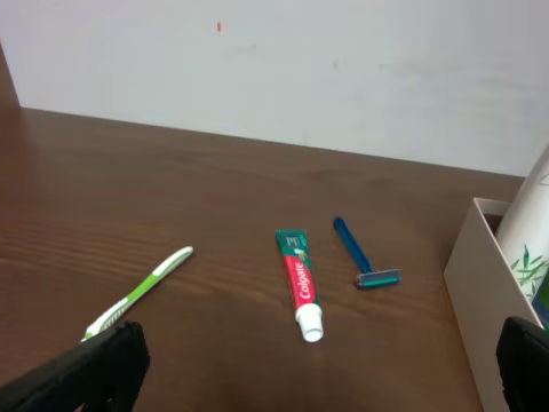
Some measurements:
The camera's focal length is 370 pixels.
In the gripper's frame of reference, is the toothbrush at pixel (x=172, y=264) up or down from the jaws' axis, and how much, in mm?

125 mm down

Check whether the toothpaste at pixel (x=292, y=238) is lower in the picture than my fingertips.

no

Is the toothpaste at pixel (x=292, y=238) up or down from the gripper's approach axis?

down

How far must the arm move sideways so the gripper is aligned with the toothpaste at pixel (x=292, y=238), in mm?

23 mm to the left

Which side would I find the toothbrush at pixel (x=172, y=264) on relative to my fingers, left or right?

left

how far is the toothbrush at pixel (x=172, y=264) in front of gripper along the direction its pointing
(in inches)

8.3 in

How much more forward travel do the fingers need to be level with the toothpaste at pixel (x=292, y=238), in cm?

26.2 cm

